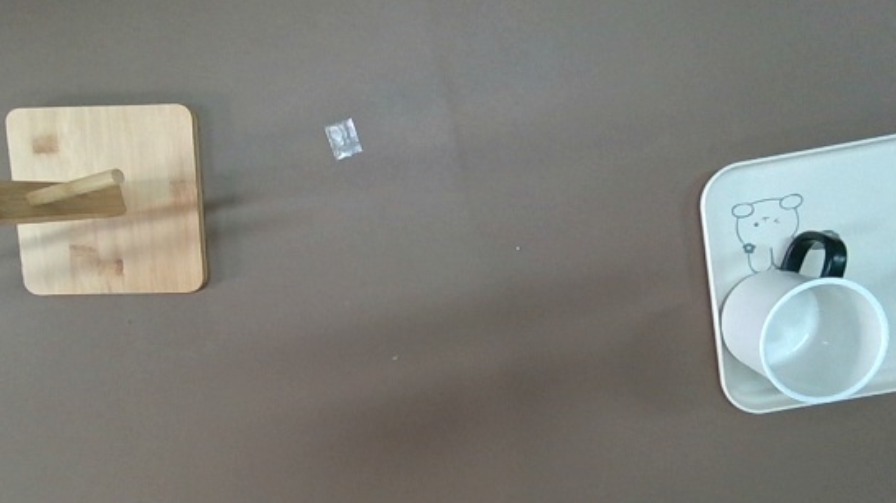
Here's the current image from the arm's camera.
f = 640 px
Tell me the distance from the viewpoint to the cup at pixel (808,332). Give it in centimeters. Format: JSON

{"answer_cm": 55.2}

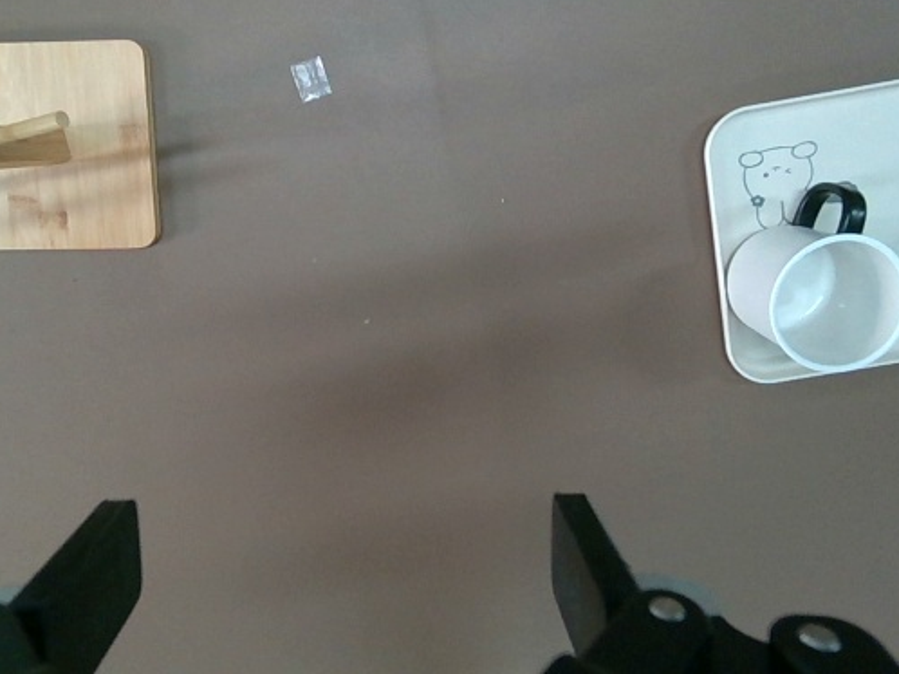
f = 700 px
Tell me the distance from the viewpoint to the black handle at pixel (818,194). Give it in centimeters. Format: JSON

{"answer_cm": 51.3}

